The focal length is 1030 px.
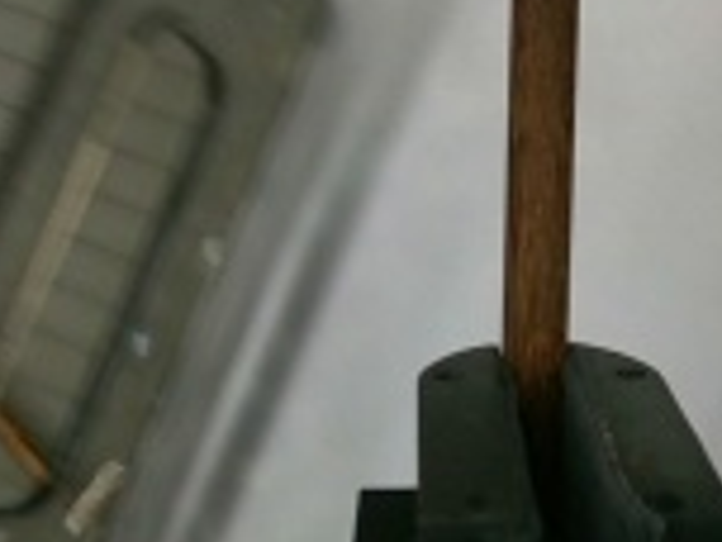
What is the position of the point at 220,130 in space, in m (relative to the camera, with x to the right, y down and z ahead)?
(-0.025, -0.025, 0.193)

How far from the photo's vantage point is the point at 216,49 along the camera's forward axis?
0.182 metres

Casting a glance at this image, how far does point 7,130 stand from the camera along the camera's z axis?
23.3cm

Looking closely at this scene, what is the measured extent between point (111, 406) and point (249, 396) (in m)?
0.030

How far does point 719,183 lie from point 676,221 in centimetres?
1.1

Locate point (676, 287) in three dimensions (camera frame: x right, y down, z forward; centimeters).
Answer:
(6.1, 0.3, 19.4)

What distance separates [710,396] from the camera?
18.9 cm

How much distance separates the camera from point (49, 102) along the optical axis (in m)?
0.144

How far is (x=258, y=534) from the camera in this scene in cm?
20.5

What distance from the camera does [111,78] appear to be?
15.6 cm

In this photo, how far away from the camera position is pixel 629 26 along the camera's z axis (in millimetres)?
206

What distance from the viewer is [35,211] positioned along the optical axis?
150 millimetres

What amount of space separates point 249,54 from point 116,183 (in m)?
0.041

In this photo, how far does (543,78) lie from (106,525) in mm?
154

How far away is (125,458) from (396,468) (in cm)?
5.3

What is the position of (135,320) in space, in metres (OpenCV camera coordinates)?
(-0.040, 0.009, 0.187)

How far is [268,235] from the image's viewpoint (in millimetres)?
216
